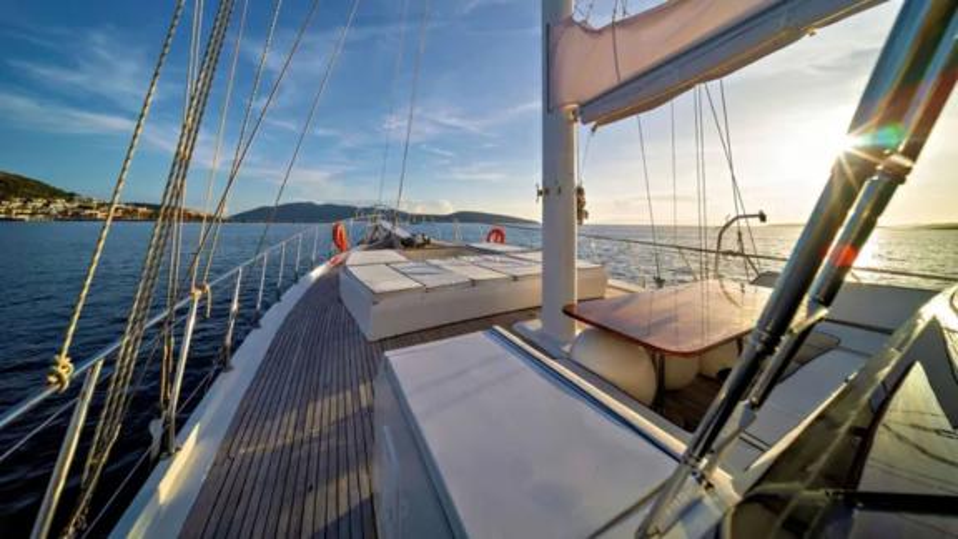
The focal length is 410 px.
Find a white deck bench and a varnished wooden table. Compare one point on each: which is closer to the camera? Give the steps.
White deck bench: at (446, 291), depth ≈ 436.0 cm
Varnished wooden table: at (677, 316), depth ≈ 259.6 cm
Comparison: 259.6 < 436.0
Answer: varnished wooden table
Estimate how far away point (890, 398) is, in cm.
149.6
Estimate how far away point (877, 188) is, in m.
1.139
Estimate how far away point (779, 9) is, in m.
1.955
